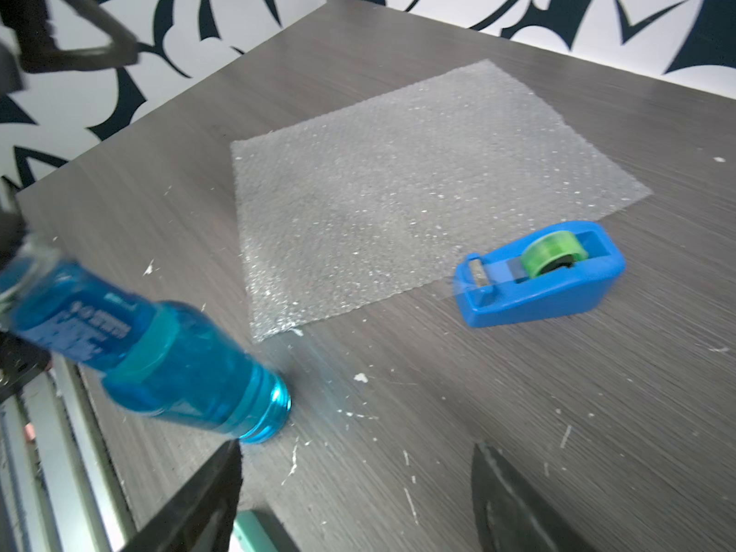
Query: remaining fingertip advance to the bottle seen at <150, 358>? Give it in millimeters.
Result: 45
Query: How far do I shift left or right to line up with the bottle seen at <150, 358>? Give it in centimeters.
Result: 9.5 left
